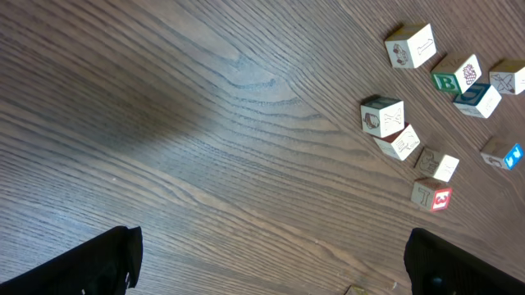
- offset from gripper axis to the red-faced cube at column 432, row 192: 21.0 cm to the right / 12.0 cm down
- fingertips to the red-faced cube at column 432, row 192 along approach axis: 20.0 cm
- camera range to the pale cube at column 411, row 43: 24.2 cm
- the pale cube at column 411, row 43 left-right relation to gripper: Right
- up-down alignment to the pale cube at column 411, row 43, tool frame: 5.2 cm up
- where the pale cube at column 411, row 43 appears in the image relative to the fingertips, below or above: Above
